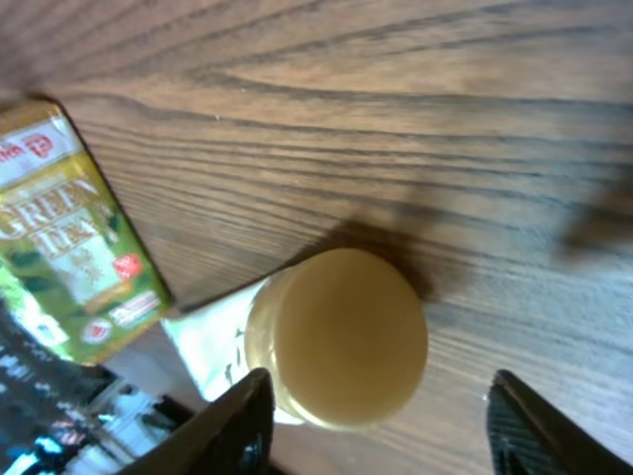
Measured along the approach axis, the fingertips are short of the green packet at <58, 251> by 11.3 cm.
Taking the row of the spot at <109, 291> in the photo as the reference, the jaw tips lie below it.
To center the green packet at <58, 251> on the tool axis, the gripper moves 15.8 cm left and 2.2 cm down.
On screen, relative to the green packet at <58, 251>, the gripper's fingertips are lower.
